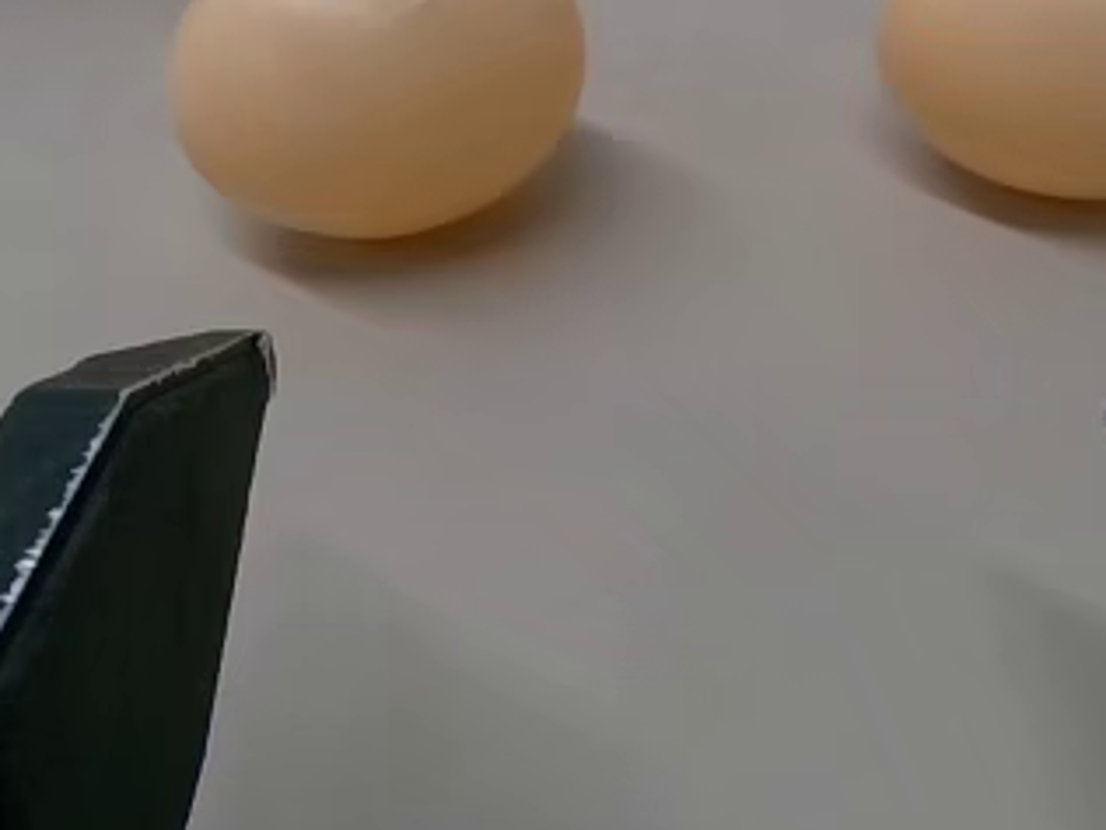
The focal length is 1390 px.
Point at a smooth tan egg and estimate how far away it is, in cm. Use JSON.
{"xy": [376, 71], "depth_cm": 15.1}
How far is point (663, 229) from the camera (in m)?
0.172
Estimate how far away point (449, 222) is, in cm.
17.2
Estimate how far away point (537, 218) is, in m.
0.173
